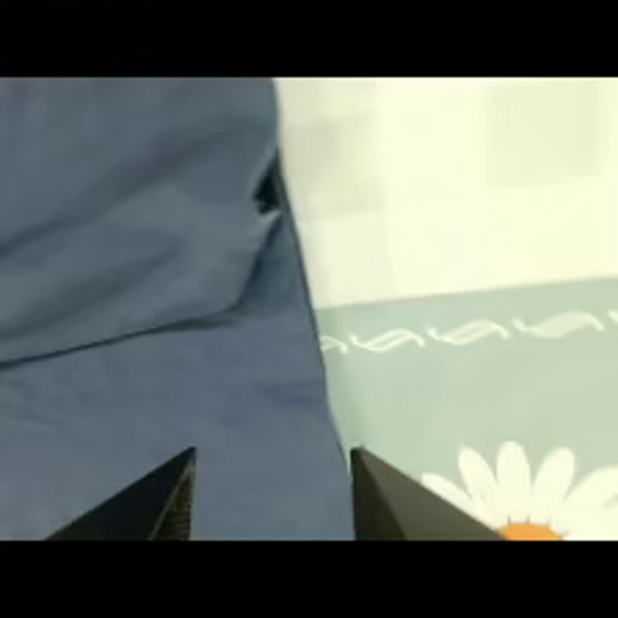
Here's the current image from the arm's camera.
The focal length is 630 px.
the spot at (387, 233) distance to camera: 277 mm
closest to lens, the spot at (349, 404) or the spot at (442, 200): the spot at (442, 200)
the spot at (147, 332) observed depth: 335 mm
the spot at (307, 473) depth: 333 mm
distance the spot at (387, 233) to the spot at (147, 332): 137 mm
